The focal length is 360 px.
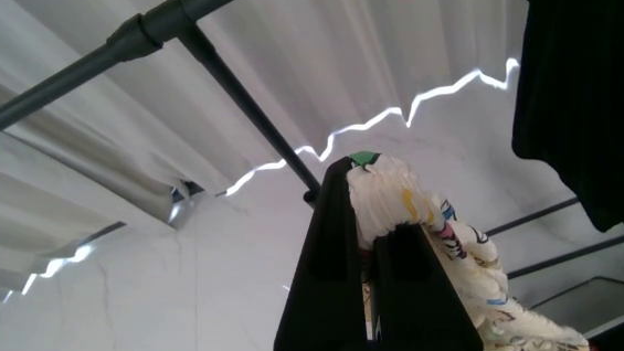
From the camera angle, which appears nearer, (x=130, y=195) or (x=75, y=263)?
(x=130, y=195)

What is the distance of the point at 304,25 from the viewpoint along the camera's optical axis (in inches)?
46.81

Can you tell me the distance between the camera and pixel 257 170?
5.716 ft

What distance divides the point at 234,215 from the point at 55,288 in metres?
1.11

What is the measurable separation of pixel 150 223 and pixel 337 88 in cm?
107.7

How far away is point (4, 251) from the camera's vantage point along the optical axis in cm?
177.5

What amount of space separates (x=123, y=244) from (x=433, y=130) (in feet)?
5.33

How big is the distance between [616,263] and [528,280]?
0.801 feet

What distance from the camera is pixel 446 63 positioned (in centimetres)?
144.4

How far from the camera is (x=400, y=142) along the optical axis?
1520mm

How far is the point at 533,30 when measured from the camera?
63.2 cm

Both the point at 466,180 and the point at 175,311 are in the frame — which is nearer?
the point at 466,180

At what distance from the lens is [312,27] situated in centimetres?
119.7

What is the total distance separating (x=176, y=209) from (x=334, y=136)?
0.88 meters

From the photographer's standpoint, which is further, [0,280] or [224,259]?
[0,280]

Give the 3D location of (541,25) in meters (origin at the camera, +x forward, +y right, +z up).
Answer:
(0.615, 0.406, 0.265)

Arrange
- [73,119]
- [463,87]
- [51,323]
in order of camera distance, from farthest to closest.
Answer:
[51,323], [463,87], [73,119]

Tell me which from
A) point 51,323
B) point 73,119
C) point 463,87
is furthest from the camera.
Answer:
point 51,323

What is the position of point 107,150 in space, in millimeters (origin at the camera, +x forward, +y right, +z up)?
(1453, -812, 99)

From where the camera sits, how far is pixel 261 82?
1303 mm

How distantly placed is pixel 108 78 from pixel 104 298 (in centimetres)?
115.3

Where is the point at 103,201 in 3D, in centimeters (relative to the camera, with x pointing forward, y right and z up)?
(153.9, -88.0, -11.0)

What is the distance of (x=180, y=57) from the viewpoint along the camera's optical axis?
118.0 cm
